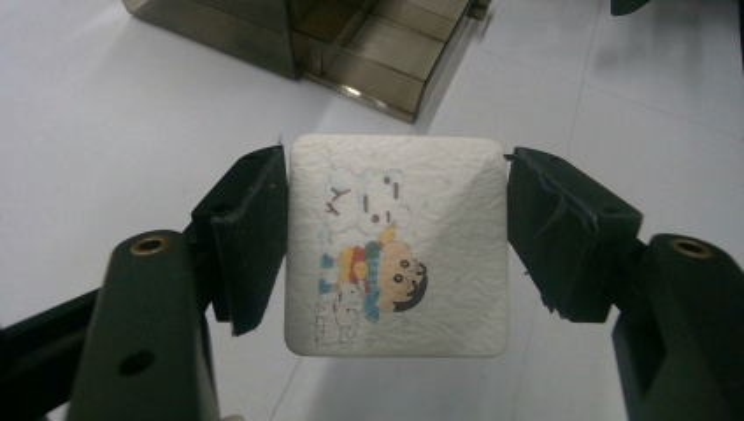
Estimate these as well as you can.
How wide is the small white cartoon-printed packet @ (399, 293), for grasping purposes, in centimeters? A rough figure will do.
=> Close to 5 centimeters.
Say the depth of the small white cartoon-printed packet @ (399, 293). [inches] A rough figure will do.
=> 3 inches.
